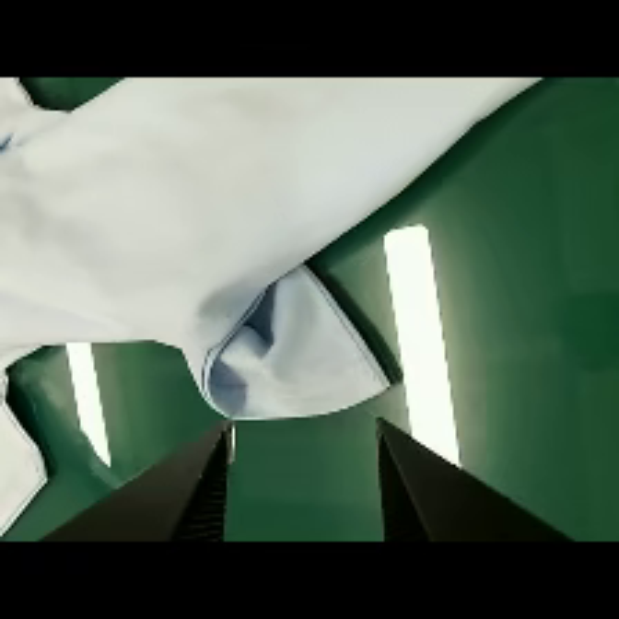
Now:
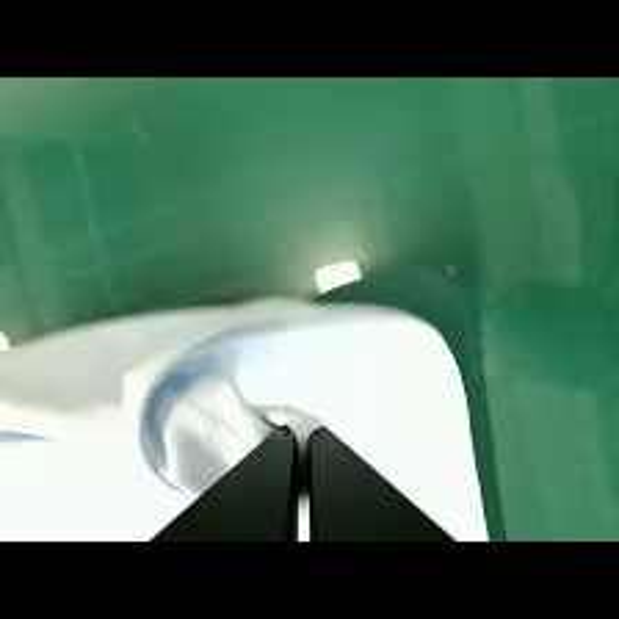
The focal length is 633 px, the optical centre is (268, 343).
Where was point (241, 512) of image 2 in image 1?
on the gripper
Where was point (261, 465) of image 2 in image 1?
on the gripper
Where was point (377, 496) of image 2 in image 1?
on the gripper
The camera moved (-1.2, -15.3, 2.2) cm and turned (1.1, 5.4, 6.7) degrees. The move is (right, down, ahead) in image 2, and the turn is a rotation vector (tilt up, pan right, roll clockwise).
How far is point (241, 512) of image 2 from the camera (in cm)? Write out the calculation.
Same point in image 1: it moves with the camera, so can't triangulate
Depth ≈ 11.3 cm
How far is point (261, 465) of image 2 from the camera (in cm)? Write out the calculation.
Same point in image 1: it moves with the camera, so can't triangulate
Depth ≈ 13.5 cm
